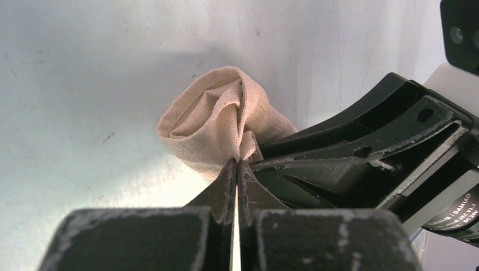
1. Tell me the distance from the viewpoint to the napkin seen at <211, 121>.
13.4cm.
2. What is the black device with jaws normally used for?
Gripping and picking things up
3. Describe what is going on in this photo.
A black robot gripper is holding a crumpled piece of beige cloth over a pale, plain surface. More black and pale robot hardware can be seen at the right side of the view.
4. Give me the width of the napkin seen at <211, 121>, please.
6.6cm.
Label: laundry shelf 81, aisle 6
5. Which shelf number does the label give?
Shelf 81
